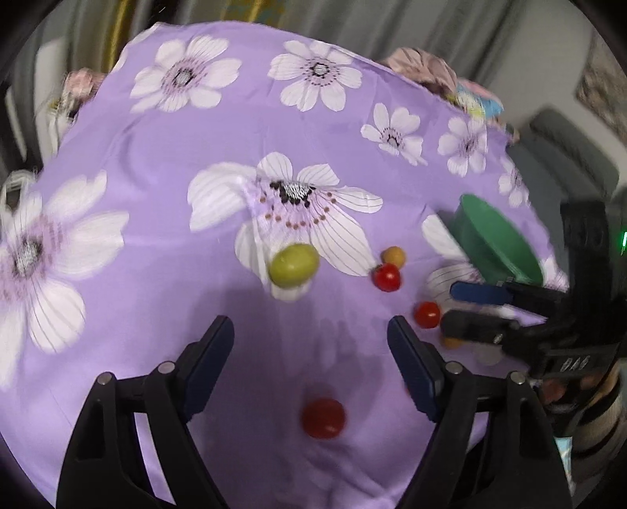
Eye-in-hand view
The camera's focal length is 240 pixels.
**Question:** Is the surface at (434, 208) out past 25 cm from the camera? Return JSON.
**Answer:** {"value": true}

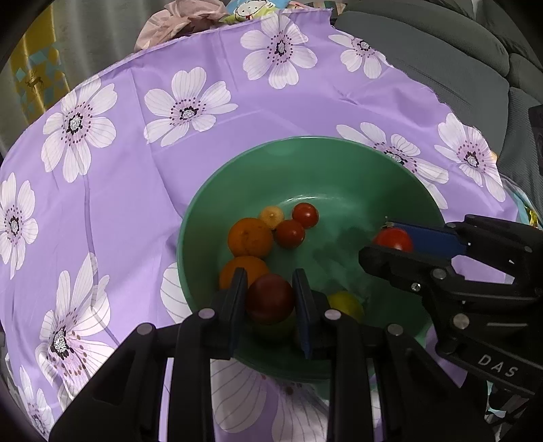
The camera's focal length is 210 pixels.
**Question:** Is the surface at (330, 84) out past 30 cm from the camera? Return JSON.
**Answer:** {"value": true}

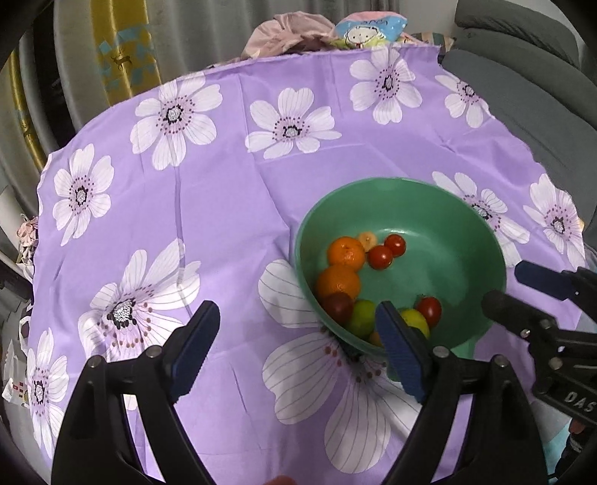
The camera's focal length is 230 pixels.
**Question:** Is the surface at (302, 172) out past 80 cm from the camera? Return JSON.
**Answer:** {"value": false}

